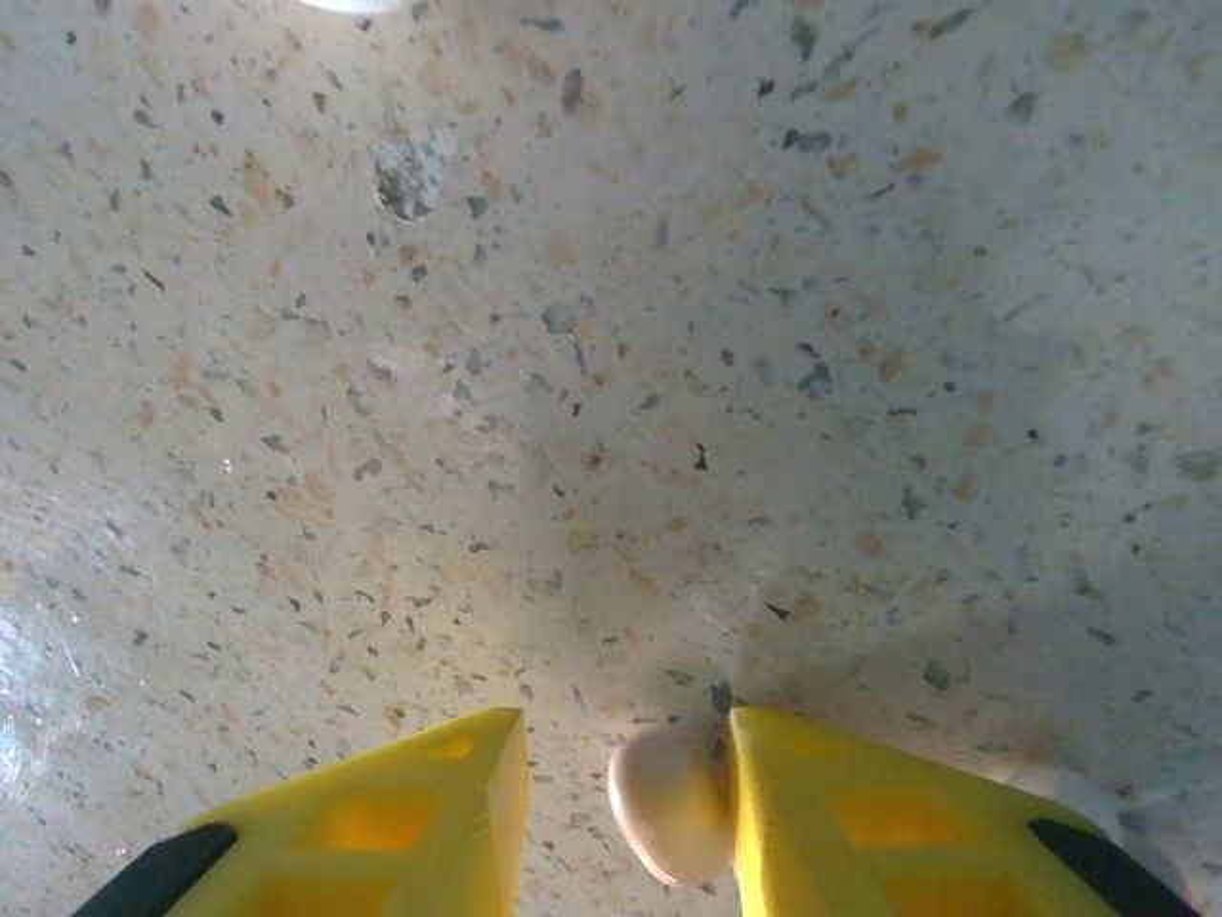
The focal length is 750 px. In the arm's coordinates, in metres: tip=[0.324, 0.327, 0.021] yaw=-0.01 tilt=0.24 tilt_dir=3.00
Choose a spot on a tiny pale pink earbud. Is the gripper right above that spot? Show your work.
Tiny pale pink earbud: at (669, 803)
Going straight down, the gripper lands at: (640, 694)
Error right in the picture ≈ 0.006 m
Error up in the picture ≈ -0.008 m
Picture right, in the arm's axes = (cos(yaw), sin(yaw)) = (cos(-0.01), sin(-0.01)) = (1.000, -0.010)
Picture up, in the arm's axes = (-sin(yaw), cos(yaw)) = (0.010, 1.000)
Move = error right × picture right + error up × picture up = 0.006 × (1.000, -0.010) + (-0.008) × (0.010, 1.000) = (0.006, -0.008) m
New position = tip + move = (0.324, 0.327) + (0.006, -0.008) = (0.330, 0.319) m
Length of the move = √(0.006² + (-0.008)²) = 0.010 m
Lined up (within 0.02 m)? 0.010 < 0.02, so yes
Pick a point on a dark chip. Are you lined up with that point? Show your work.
Dark chip: at (407, 172)
Going straight down, the gripper lands at: (640, 694)
Error right in the picture ≈ -0.024 m
Error up in the picture ≈ 0.067 m
Picture right, in the arm's axes = (cos(yaw), sin(yaw)) = (cos(-0.01), sin(-0.01)) = (1.000, -0.010)
Picture up, in the arm's axes = (-sin(yaw), cos(yaw)) = (0.010, 1.000)
Move = error right × picture right + error up × picture up = -0.024 × (1.000, -0.010) + 0.067 × (0.010, 1.000) = (-0.023, 0.067) m
New position = tip + move = (0.324, 0.327) + (-0.023, 0.067) = (0.301, 0.394) m
Length of the move = √((-0.023)² + 0.067²) = 0.071 m
Lined up (within 0.02 m)? 0.071 ≥ 0.02, so no
